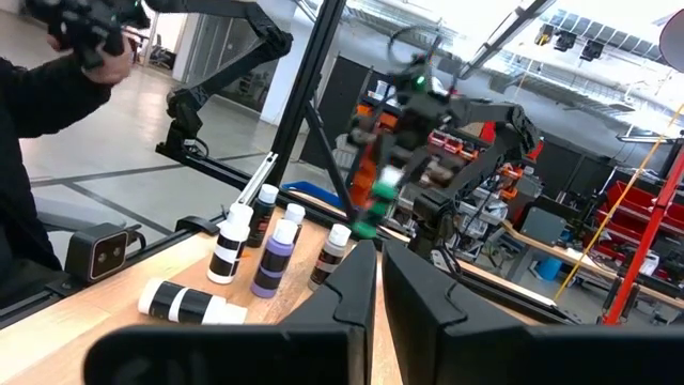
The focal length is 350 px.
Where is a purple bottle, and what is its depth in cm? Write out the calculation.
Pixel: (279, 249)
Edge pixels: (261, 296), (289, 221)
Apparent span = √((289 − 261)² + (296 − 221)²) = 80 px
Actual span ≈ 10.2 cm
Depth = focal length × actual span / apparent span = 350 × 10.2 / 80 = 44.6 cm
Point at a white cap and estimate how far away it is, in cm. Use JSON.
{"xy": [269, 190], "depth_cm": 53.0}
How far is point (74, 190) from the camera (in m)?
2.075
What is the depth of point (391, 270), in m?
0.090
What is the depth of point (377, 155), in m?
0.535
